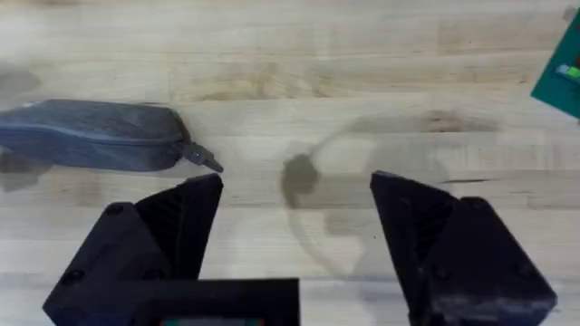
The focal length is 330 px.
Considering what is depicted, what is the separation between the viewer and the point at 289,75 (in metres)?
0.414

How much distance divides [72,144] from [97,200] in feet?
0.352

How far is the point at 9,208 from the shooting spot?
457 mm

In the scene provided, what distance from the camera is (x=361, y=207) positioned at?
1.325 feet

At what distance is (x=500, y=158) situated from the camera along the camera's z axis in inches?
15.17

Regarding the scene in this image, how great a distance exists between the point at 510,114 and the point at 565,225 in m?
0.141

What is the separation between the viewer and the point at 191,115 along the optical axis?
0.428 meters

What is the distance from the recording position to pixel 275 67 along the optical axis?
416mm

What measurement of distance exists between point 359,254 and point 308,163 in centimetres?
12.7

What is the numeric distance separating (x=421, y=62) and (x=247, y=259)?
1.060ft

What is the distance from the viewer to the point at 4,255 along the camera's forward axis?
0.457 meters

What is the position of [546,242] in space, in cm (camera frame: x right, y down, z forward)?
(29.0, 9.7, 38.0)

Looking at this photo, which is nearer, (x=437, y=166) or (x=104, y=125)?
(x=104, y=125)

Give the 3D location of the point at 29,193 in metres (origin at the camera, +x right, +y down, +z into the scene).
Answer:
(-0.362, 0.048, 0.454)

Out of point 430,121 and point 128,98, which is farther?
point 128,98

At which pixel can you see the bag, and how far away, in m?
[91,136], 0.345 m

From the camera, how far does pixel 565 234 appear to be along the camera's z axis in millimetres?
377
